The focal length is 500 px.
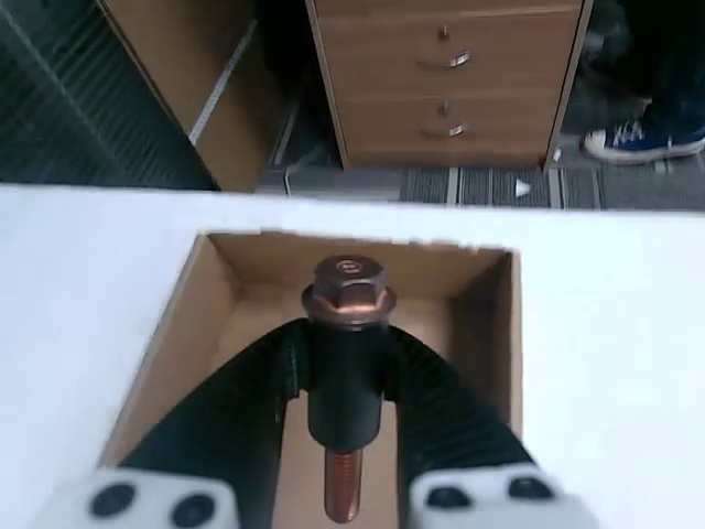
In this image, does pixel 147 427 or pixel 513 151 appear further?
pixel 513 151

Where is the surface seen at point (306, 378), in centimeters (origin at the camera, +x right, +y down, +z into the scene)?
(-1.4, 2.9, 12.6)

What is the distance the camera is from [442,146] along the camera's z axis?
1273 millimetres

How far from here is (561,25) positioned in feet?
3.309

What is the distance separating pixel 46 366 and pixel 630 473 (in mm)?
312

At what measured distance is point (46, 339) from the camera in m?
0.302

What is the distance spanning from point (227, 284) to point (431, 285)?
0.110 m

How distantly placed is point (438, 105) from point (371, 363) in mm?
1149

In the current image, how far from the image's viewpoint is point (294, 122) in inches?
56.90

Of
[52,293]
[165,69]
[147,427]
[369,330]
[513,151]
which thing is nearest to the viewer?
[369,330]

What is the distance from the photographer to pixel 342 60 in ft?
3.641

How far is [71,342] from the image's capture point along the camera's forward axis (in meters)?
0.298

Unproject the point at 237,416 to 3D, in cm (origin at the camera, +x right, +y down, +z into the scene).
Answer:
(-2.4, 2.9, 9.5)

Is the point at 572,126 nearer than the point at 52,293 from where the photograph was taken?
No

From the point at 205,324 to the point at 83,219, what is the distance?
0.175m

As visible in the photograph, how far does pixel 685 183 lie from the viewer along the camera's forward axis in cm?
111.8

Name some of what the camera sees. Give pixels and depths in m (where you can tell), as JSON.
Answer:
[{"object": "sleeve", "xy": [344, 375], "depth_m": 0.120}, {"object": "bolt", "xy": [350, 295]}]

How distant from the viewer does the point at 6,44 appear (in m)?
0.695
